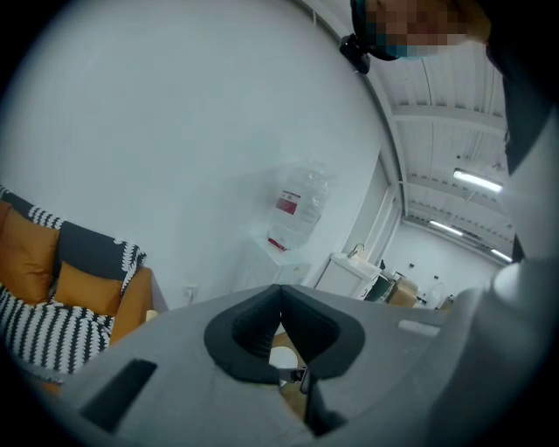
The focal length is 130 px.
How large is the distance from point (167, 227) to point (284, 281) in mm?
652

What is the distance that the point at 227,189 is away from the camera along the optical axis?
0.642m

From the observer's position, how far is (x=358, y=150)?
1162 mm

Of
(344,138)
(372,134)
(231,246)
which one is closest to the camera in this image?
(231,246)

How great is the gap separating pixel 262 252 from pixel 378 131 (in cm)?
212.2

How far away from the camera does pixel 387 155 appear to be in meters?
1.823

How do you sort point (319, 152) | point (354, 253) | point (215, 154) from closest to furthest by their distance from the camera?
point (215, 154)
point (319, 152)
point (354, 253)

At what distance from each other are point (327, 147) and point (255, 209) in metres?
0.740

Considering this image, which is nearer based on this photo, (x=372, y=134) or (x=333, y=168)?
(x=333, y=168)

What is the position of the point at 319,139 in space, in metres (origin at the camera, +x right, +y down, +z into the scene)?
(0.282, -0.596, 0.842)

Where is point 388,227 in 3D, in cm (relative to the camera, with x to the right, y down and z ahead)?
(320.4, 17.2, 327.4)

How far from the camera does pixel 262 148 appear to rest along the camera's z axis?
26.13 inches

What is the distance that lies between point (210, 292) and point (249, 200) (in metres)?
0.670

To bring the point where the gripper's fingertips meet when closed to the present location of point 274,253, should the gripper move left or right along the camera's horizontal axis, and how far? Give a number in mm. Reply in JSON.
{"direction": "left", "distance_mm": 36}

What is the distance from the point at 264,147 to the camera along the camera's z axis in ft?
2.187

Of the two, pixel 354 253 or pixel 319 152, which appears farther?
pixel 354 253

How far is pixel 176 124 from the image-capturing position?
0.413m

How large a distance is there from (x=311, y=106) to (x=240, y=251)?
3.570ft

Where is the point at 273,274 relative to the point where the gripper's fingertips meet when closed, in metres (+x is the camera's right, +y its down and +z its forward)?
(-0.037, 0.195, 0.482)

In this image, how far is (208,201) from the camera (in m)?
0.609

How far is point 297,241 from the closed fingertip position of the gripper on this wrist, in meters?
0.602

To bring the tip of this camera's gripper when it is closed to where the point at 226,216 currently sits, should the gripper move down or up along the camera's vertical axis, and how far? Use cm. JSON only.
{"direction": "up", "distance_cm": 7.9}

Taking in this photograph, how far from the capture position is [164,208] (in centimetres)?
50.4

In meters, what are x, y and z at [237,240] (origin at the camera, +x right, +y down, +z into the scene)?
(-0.257, 0.113, 0.763)

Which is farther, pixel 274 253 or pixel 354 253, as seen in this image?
pixel 354 253

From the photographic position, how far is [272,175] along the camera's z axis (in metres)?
0.750

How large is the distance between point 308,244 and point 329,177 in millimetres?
647
